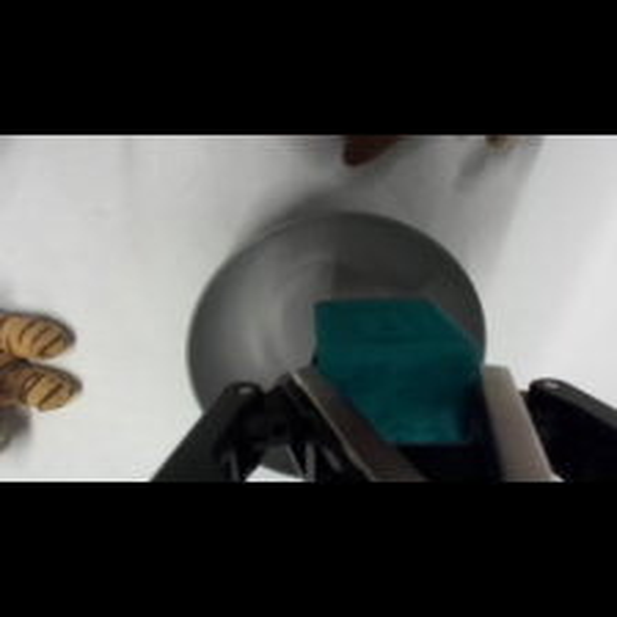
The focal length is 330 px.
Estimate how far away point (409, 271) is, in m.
0.208
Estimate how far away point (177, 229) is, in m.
0.223
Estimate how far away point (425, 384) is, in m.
0.111
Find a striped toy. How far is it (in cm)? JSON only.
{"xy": [39, 389], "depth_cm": 23.4}
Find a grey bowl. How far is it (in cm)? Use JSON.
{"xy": [263, 296], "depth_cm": 22.6}
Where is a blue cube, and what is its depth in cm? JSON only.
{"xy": [400, 364], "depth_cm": 10.9}
